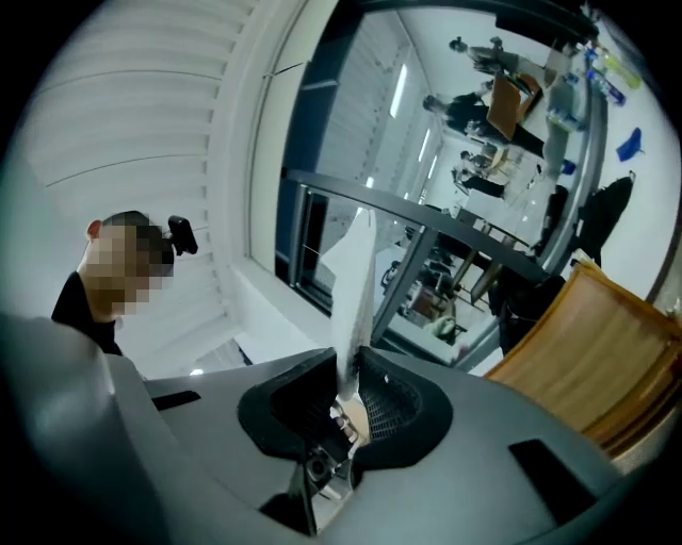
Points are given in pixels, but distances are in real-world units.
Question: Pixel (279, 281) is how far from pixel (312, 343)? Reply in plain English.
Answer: 2.2ft or so.

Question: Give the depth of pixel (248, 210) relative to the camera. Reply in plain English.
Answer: It's 4.4ft away.

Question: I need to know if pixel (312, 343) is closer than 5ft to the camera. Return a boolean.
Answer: true

